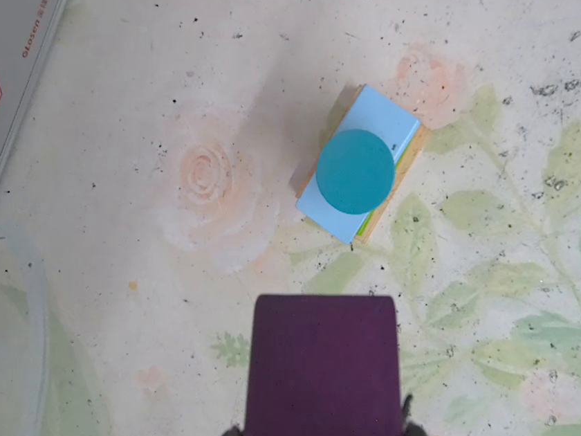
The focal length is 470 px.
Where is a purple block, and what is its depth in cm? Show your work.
Pixel: (323, 431)
Endpoints: (245, 423), (402, 424)
Size in the image = sqrt((402 - 245)^2 + (424 - 423)^2) = 157 px
Actual size: about 2.9 cm
Depth = focal length * actual size / size in the image = 470 * 2.9 / 157 = 8.7 cm
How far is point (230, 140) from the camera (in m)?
0.306
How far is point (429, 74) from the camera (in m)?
0.286
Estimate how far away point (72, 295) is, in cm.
32.5
